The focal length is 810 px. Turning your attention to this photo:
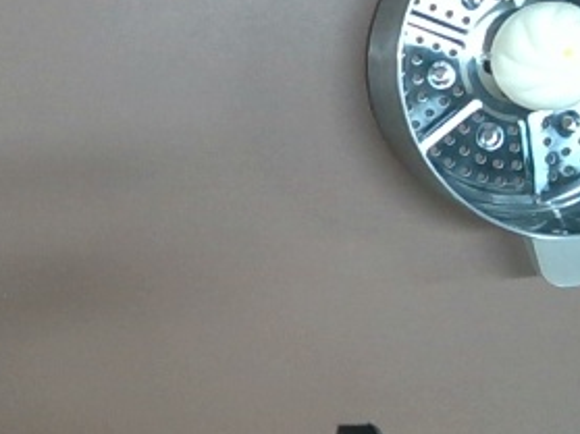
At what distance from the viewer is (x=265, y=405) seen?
0.653 m

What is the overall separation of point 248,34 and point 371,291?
220 millimetres

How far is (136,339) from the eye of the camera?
24.57 inches

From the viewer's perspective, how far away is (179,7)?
1.893 ft

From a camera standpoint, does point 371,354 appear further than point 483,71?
Yes

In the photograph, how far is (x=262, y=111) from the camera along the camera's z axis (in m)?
0.604

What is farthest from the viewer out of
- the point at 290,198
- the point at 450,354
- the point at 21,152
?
the point at 450,354

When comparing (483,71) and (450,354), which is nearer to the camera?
(483,71)

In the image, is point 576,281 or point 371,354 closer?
point 576,281

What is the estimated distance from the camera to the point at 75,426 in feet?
2.071

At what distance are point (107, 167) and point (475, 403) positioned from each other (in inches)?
13.60

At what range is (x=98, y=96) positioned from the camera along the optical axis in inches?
22.87

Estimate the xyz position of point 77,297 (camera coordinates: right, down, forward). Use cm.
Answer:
(-16.4, 6.3, 61.0)

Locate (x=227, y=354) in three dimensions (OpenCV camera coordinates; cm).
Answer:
(-5.1, 10.6, 63.9)

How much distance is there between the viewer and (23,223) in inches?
23.27

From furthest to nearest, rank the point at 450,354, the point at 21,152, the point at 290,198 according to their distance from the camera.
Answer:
1. the point at 450,354
2. the point at 290,198
3. the point at 21,152

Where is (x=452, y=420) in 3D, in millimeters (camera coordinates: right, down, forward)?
(124, 160, 680)

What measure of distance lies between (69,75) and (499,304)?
375 millimetres

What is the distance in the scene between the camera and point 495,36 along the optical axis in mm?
597

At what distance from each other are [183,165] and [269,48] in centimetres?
10.7

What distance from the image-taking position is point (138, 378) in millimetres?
631

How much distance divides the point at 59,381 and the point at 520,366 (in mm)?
362

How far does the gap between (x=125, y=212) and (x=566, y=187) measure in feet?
1.084
